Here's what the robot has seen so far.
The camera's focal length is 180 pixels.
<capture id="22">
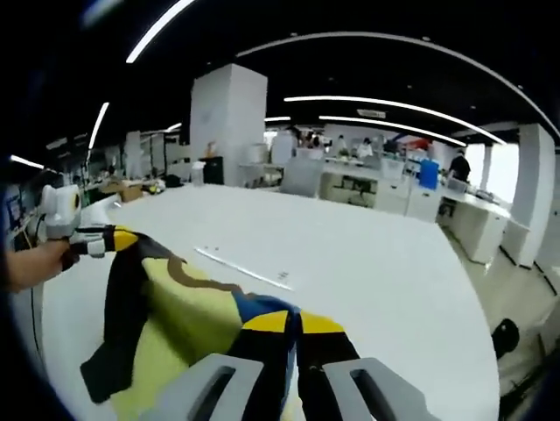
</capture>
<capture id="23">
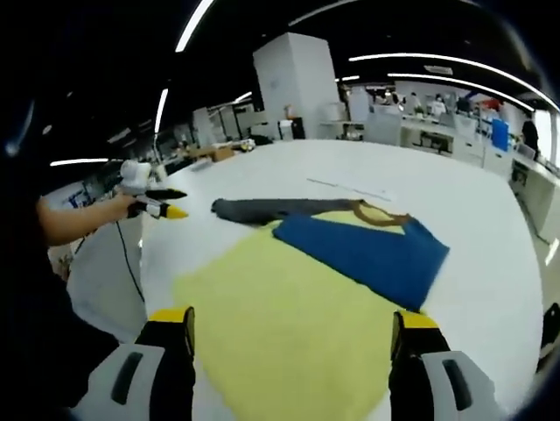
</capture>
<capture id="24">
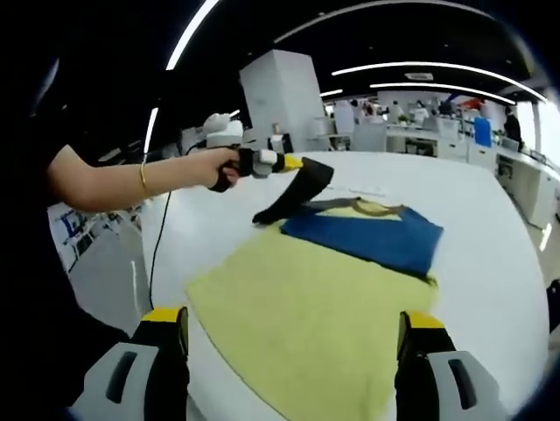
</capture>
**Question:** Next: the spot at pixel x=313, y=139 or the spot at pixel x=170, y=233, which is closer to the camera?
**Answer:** the spot at pixel x=170, y=233

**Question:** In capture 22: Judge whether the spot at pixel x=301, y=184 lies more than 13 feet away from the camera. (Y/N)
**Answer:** N

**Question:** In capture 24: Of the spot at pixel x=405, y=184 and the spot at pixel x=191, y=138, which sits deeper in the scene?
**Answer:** the spot at pixel x=191, y=138

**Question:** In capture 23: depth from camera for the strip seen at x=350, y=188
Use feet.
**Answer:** 1.6 feet

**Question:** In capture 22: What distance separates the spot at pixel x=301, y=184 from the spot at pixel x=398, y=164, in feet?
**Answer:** 3.8 feet

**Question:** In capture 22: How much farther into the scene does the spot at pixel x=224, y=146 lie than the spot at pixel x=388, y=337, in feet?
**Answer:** 7.5 feet

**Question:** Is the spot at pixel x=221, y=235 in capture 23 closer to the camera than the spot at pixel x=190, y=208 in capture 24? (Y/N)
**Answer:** Y

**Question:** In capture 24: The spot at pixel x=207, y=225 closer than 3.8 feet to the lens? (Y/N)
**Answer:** Y

